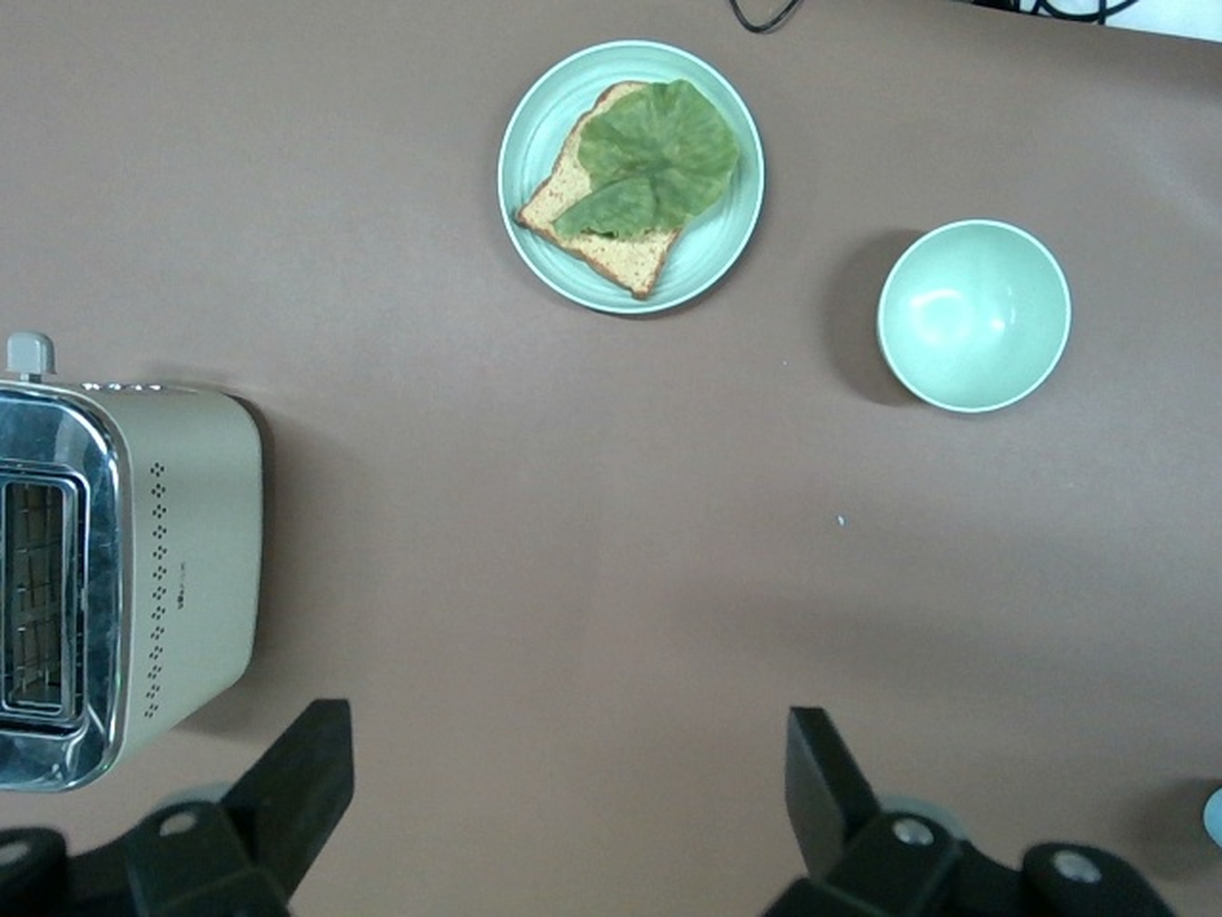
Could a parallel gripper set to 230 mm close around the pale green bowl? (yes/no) yes
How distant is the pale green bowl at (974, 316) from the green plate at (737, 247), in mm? 187
